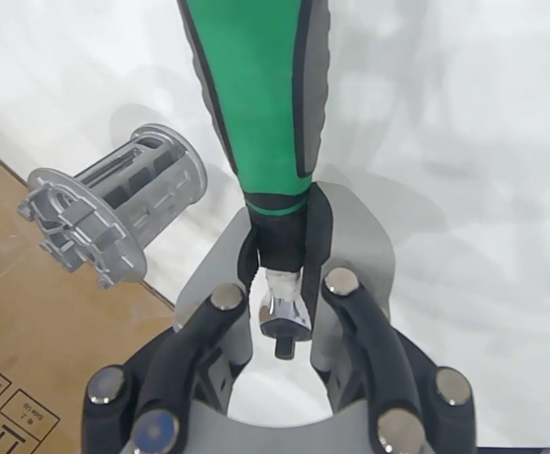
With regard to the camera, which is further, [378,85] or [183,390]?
[378,85]

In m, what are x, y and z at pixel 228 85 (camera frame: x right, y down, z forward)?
(-0.010, -0.028, 0.064)

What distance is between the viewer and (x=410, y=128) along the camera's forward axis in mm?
105

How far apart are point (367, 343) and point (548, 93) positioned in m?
0.084

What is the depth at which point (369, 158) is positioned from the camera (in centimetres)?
12.0

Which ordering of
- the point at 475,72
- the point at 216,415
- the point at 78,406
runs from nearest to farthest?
the point at 216,415 < the point at 475,72 < the point at 78,406

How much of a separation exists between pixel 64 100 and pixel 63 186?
0.280 ft

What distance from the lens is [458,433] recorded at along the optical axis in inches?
2.48

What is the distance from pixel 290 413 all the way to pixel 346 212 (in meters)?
0.310

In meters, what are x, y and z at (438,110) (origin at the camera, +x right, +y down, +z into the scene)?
(0.051, -0.036, 0.097)

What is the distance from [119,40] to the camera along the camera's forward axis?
5.18 inches

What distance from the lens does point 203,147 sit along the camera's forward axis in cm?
15.2

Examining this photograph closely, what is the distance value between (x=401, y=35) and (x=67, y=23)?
0.141 m

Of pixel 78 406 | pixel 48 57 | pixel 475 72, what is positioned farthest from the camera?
pixel 78 406

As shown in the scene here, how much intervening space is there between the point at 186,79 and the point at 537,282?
161 mm

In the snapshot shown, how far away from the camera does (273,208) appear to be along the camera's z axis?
9.9cm

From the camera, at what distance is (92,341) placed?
0.249 metres

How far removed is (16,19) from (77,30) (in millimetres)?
42

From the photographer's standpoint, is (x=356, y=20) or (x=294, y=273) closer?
(x=356, y=20)

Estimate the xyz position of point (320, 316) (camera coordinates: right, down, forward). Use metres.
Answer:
(0.011, 0.024, 0.088)

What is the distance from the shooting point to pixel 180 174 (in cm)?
14.5

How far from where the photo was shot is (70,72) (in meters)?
0.157

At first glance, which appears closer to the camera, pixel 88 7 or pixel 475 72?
pixel 475 72
